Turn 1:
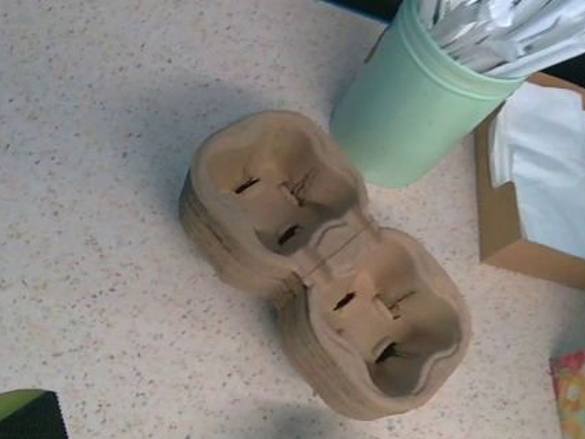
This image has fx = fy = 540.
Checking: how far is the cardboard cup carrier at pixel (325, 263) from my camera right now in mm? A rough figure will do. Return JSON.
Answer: {"value_mm": 338}
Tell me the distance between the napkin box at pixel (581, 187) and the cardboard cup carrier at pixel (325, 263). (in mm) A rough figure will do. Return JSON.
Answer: {"value_mm": 320}
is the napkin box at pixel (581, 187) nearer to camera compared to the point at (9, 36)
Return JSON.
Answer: {"value": false}
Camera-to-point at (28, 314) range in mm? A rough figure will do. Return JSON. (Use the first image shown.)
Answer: {"value_mm": 359}
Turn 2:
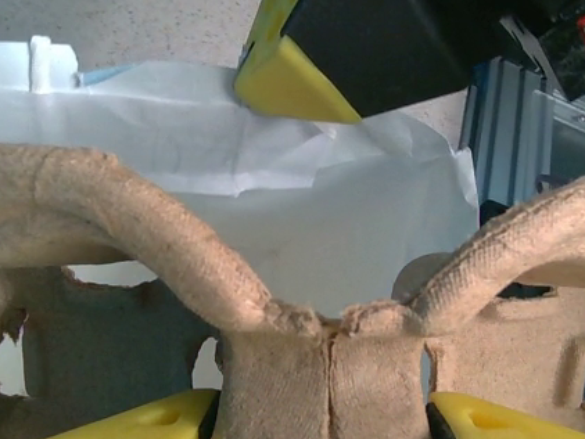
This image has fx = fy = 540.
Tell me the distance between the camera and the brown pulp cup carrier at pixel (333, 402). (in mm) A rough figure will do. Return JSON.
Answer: {"value_mm": 69}
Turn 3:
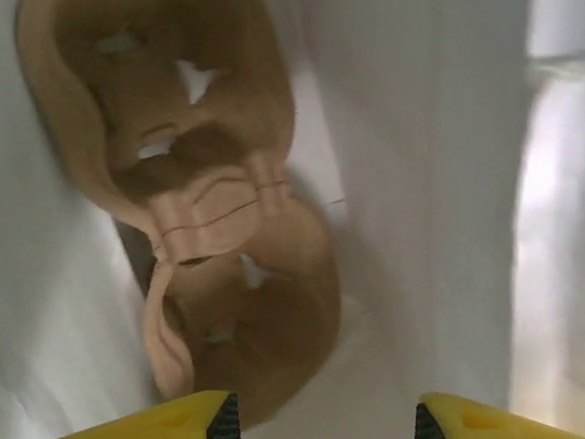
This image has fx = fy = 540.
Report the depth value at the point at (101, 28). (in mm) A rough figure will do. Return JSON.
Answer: {"value_mm": 169}
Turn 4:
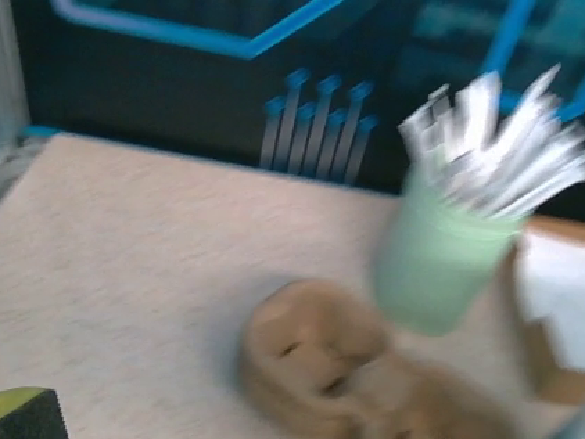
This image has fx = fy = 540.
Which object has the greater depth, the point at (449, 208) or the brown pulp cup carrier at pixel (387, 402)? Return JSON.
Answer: {"value": "point at (449, 208)"}
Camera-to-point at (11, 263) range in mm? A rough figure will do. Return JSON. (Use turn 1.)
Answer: {"value_mm": 369}
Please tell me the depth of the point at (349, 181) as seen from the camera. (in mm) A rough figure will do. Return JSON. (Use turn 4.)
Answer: {"value_mm": 701}
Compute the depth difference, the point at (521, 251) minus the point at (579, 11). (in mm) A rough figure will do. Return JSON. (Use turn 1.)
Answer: {"value_mm": 106}
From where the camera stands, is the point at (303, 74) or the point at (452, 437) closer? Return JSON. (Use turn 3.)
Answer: {"value": "point at (452, 437)"}
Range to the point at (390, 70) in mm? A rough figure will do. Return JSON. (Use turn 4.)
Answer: {"value_mm": 599}
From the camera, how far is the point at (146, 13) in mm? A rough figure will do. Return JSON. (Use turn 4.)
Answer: {"value_mm": 584}
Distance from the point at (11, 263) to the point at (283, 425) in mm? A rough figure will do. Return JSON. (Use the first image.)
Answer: {"value_mm": 216}
